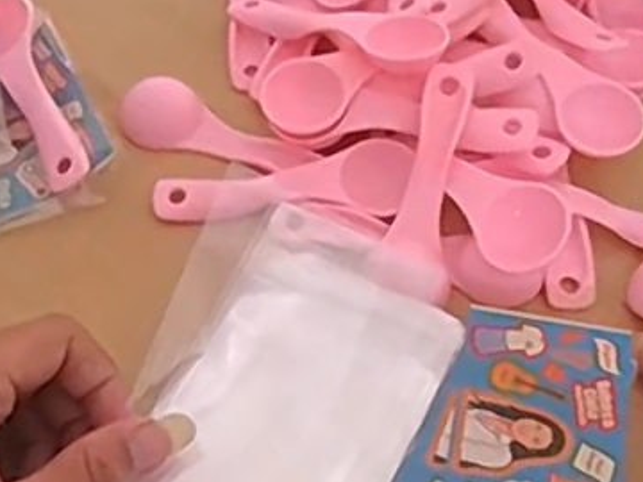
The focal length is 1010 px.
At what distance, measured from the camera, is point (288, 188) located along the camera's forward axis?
0.427m

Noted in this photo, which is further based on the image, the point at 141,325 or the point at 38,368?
the point at 141,325

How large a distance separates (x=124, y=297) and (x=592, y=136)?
20.5 centimetres

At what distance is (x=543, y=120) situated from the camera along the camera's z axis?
1.393 ft

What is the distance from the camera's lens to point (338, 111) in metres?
0.432

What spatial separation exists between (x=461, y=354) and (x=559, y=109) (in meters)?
0.122

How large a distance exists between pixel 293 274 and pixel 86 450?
0.350 feet

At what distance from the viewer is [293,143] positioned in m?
0.436

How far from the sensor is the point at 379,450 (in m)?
0.346

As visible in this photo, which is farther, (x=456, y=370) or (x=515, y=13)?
(x=515, y=13)

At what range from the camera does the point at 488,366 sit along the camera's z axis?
36.6 cm

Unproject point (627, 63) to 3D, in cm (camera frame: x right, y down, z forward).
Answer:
(13.2, -7.6, 44.0)

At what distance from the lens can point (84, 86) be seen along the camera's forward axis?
0.458 m

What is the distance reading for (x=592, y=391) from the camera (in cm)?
36.1

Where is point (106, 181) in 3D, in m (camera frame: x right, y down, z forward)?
(-0.091, -0.025, 0.429)

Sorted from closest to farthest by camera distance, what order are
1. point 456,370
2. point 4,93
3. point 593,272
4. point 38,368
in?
point 38,368, point 456,370, point 593,272, point 4,93

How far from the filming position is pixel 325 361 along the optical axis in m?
0.367

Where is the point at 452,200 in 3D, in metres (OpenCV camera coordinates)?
(0.054, -0.016, 0.415)

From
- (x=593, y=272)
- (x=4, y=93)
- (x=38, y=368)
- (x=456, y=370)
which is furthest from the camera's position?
(x=4, y=93)

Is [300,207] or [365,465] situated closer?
[365,465]

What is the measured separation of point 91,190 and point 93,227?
1.6 cm

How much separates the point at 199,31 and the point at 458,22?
123mm

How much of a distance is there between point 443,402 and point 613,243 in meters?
0.106
